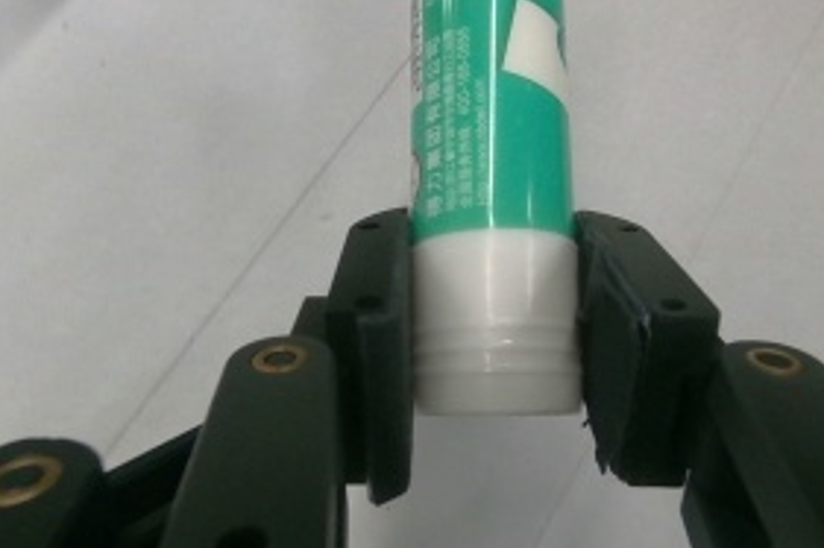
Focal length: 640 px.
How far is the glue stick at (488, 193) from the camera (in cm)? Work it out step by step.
Actual size ≈ 2.1 cm
Edge pixels: (415, 194), (571, 192)
Size in the image = √((571 - 415)² + (194 - 192)²) = 156 px
Distance from the camera = focal length · actual size / size in the image = 640 · 2.1 / 156 = 8.6 cm
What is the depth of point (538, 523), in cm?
14.4
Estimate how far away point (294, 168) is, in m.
0.161
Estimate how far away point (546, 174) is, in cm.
8.5
